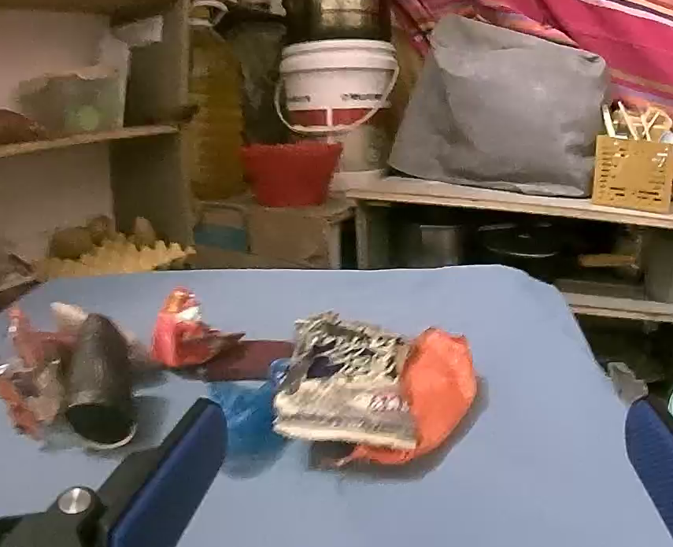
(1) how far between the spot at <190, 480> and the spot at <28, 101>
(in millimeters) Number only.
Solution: 947
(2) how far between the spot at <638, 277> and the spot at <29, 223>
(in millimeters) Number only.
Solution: 1323
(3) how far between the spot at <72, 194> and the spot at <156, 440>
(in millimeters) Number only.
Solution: 868
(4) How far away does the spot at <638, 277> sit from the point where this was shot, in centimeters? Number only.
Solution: 90.6
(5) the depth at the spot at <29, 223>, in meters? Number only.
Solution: 0.890
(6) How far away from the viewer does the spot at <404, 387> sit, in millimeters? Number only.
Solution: 307
